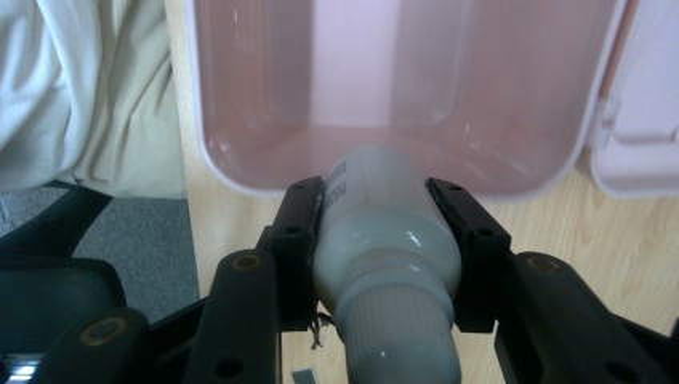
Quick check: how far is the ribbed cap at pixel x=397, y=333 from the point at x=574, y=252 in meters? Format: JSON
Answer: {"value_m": 0.332}
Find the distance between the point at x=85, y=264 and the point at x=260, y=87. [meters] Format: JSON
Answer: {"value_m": 0.212}
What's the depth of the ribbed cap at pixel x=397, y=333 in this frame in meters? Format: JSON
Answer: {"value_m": 0.058}
